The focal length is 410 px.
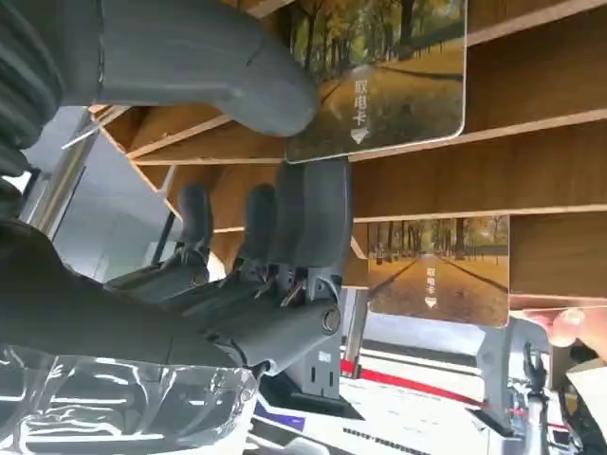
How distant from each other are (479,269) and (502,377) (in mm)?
3364

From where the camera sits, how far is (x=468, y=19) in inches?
3.61

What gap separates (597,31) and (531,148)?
32mm

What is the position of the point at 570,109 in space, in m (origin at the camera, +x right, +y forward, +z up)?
(0.061, 0.093, 0.027)

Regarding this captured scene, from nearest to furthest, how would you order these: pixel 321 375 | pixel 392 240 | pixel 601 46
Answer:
pixel 601 46 < pixel 392 240 < pixel 321 375

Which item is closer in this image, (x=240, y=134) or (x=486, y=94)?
(x=486, y=94)

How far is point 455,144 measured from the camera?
0.442 ft

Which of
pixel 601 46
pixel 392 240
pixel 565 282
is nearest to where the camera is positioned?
pixel 601 46

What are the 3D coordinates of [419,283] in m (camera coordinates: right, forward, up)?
(0.043, 0.150, -0.021)

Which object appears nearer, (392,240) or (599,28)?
(599,28)

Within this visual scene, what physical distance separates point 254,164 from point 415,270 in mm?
94

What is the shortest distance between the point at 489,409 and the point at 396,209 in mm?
3387

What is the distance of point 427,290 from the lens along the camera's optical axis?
14.8cm

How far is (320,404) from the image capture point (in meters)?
1.262

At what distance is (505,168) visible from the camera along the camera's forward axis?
121 mm

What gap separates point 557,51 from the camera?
0.334 feet

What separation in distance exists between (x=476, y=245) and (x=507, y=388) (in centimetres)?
340.0

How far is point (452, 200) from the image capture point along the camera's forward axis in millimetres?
126

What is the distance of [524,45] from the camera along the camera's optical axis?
0.355ft

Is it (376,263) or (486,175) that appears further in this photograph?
(376,263)

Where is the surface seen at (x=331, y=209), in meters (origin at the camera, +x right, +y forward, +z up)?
(0.009, 0.127, 0.006)

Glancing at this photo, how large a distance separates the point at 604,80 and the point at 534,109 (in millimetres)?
14

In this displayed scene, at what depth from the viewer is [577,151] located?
11.0 centimetres
